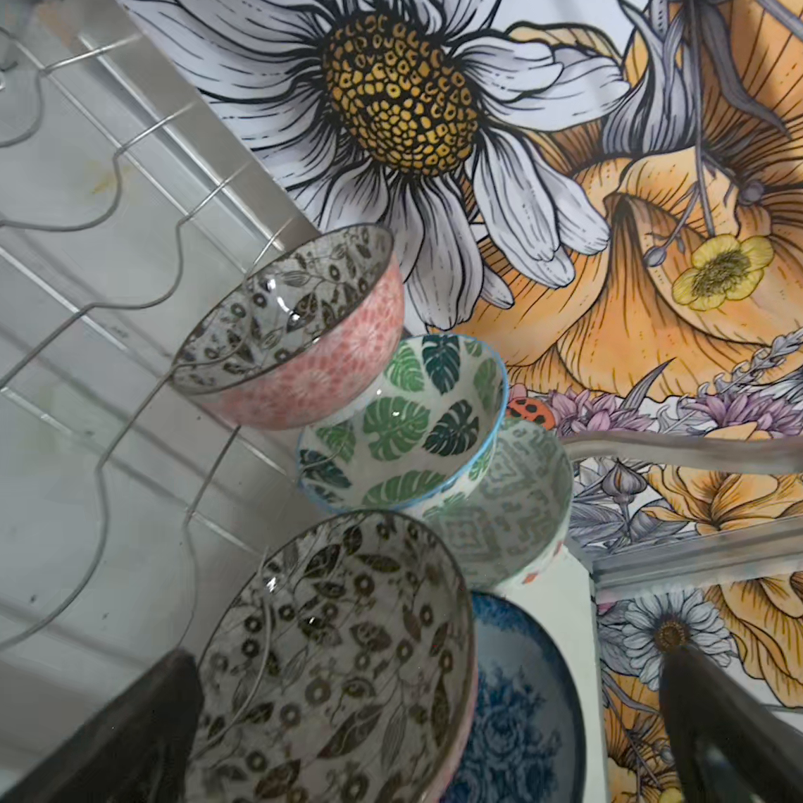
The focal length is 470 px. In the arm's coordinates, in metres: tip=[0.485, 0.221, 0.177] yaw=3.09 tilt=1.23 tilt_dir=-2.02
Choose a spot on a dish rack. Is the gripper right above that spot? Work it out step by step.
Dish rack: pixel (29, 499)
Where the gripper would land: (109, 710)
Error right in the picture ≈ -0.052 m
Error up in the picture ≈ 0.066 m
Picture right, in the arm's axes = (cos(yaw), sin(yaw)) = (cos(3.09), sin(3.09)) = (-0.999, 0.052)
Picture up, in the arm's axes = (-sin(yaw), cos(yaw)) = (-0.052, -0.999)
Move = error right × picture right + error up × picture up = -0.052 × (-0.999, 0.052) + 0.066 × (-0.052, -0.999) = (0.049, -0.069) m
Goal = tip + move = (0.485, 0.221) + (0.049, -0.069) = (0.534, 0.152) m
Distance to move = √(0.049² + (-0.069)²) = 0.085 m
Lined up (within 0.02 m)? 0.085 ≥ 0.02, so no
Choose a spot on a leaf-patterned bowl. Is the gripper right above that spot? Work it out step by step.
Leaf-patterned bowl: pixel (404, 455)
Where the gripper would land: (109, 710)
Error right in the picture ≈ 0.108 m
Error up in the picture ≈ 0.130 m
Picture right, in the arm's axes = (cos(yaw), sin(yaw)) = (cos(3.09), sin(3.09)) = (-0.999, 0.052)
Picture up, in the arm's axes = (-sin(yaw), cos(yaw)) = (-0.052, -0.999)
Move = error right × picture right + error up × picture up = 0.108 × (-0.999, 0.052) + 0.130 × (-0.052, -0.999) = (-0.115, -0.124) m
Goal = tip + move = (0.485, 0.221) + (-0.115, -0.124) = (0.370, 0.097) m
Distance to move = √((-0.115)² + (-0.124)²) = 0.169 m
Lined up (within 0.02 m)? 0.169 ≥ 0.02, so no
